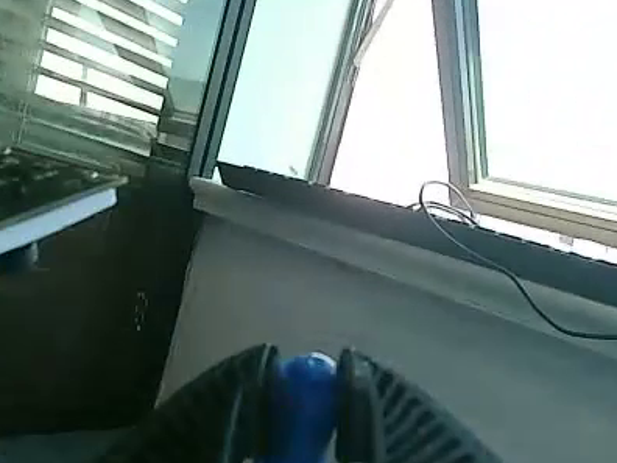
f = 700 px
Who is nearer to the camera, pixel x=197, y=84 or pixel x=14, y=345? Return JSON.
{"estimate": "pixel x=14, y=345"}
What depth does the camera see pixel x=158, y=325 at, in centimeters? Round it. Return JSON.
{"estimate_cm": 81}
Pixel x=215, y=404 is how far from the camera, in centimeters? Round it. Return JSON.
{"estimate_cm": 11}
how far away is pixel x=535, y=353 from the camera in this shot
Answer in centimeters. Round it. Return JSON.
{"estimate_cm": 49}
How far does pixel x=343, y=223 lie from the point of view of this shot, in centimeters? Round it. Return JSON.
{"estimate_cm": 61}
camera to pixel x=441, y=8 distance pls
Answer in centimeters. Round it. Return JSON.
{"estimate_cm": 99}
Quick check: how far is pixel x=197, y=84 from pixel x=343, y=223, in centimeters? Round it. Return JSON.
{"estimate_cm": 33}
